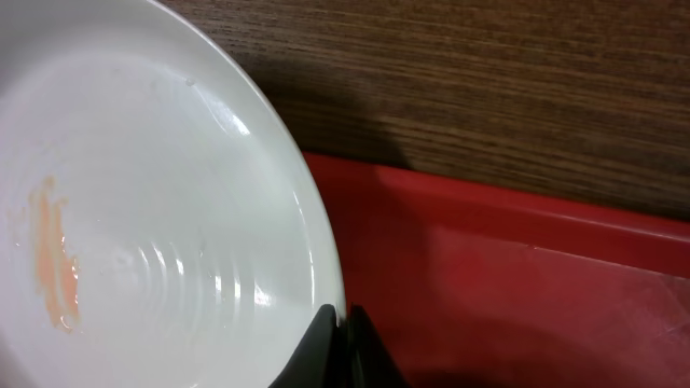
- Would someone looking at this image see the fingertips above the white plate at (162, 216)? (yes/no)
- no
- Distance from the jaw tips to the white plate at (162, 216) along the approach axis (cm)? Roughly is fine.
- 3 centimetres
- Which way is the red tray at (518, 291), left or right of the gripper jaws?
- right
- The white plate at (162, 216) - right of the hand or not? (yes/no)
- no
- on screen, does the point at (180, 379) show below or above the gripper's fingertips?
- below
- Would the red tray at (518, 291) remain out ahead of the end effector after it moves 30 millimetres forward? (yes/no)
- no
